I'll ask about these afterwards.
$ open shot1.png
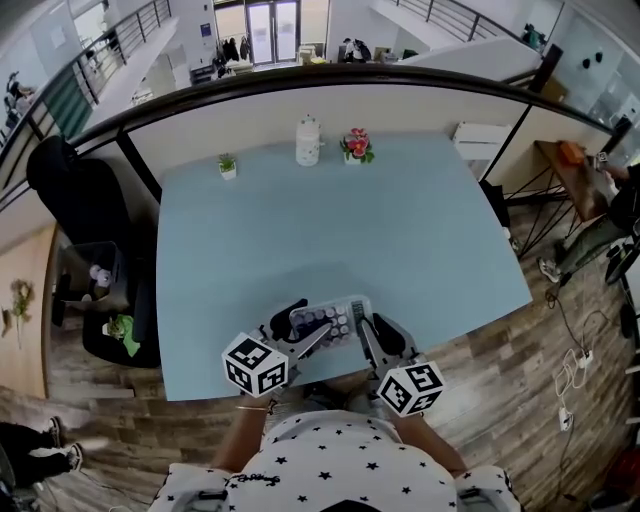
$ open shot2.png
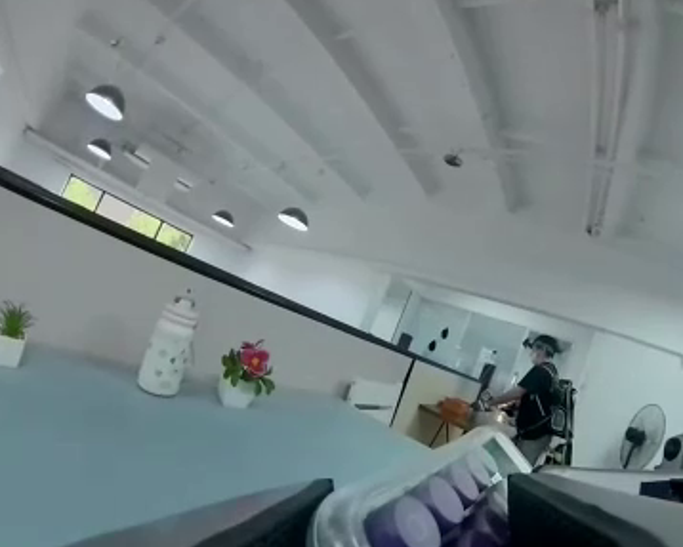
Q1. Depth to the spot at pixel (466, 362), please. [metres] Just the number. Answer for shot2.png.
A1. 4.48

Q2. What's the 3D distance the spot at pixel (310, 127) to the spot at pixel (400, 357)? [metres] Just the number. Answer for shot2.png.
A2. 4.08

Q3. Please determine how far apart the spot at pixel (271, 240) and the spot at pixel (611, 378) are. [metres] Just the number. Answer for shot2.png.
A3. 6.62

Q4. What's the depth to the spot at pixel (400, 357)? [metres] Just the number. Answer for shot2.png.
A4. 1.32

